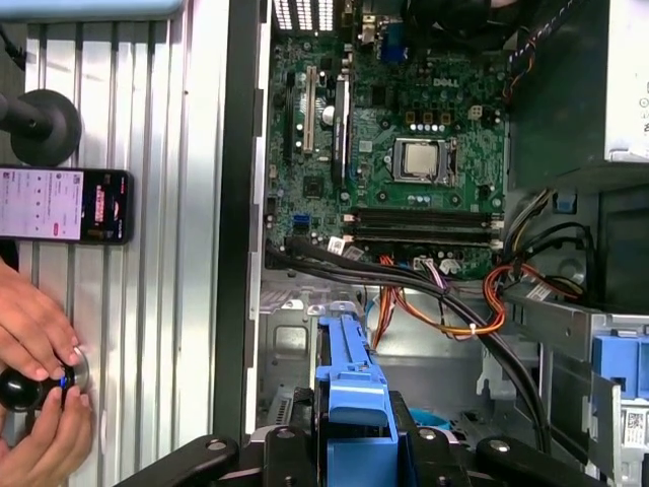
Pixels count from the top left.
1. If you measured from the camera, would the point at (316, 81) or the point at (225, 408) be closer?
The point at (225, 408)
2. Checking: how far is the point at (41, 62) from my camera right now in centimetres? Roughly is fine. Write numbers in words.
Forty-three centimetres
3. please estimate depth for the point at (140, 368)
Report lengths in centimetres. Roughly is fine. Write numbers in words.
Forty-four centimetres
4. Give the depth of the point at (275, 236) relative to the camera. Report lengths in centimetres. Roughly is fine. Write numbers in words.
Forty-one centimetres
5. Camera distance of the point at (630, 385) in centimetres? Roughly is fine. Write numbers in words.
Twenty-six centimetres
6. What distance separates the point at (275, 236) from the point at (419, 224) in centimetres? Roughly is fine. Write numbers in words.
Fifteen centimetres
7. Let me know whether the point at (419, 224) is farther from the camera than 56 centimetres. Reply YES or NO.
NO
